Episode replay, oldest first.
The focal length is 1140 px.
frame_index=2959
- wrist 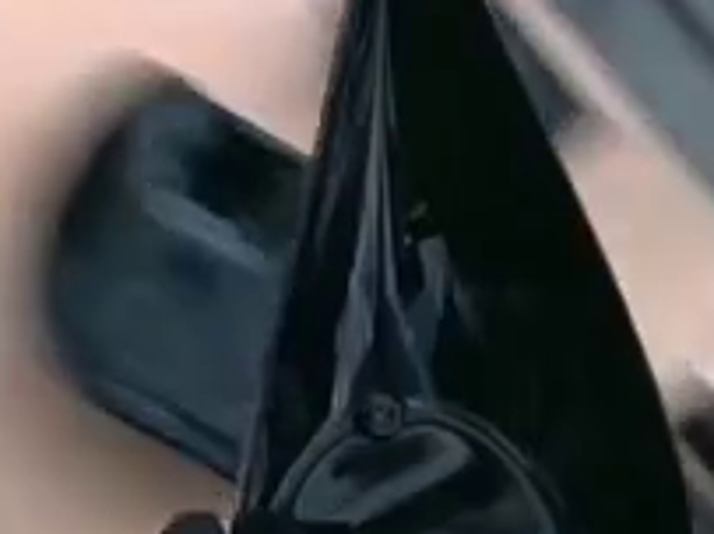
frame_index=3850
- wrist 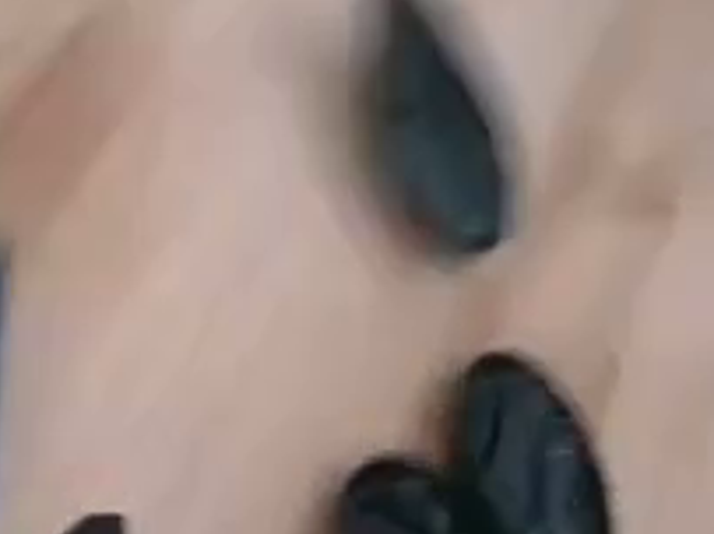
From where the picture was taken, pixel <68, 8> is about 11 in away.
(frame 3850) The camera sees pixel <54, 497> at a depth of 9 in.
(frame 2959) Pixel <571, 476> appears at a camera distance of 5 in.
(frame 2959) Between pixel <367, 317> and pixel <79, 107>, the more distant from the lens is pixel <79, 107>.
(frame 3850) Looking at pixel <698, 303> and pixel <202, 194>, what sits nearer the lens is pixel <202, 194>.
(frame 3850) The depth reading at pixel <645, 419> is 14 in.
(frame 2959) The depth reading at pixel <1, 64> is 11 in.
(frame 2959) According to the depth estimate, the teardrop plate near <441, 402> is 5 in from the camera.
